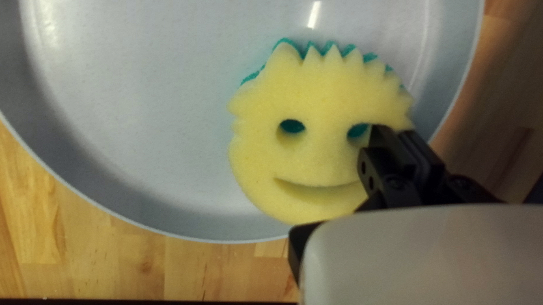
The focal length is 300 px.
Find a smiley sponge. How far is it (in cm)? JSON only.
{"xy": [308, 104], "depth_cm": 14.3}
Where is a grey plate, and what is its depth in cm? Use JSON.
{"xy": [123, 70], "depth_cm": 16.5}
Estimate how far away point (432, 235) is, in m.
0.071
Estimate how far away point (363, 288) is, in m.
0.063
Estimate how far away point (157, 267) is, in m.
0.244
